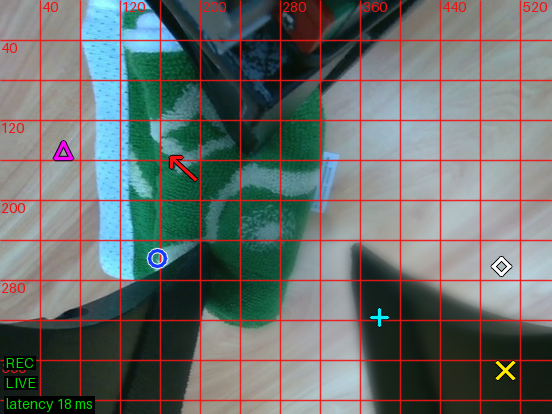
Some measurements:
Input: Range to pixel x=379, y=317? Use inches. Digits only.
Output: 4.2
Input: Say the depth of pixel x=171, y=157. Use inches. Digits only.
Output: 4.6
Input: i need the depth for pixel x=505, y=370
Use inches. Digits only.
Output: 2.0
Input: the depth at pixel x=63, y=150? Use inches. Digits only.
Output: 6.0
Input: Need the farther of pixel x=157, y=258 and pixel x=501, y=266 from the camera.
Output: pixel x=501, y=266
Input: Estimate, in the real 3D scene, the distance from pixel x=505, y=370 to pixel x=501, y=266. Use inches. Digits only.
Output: 6.0
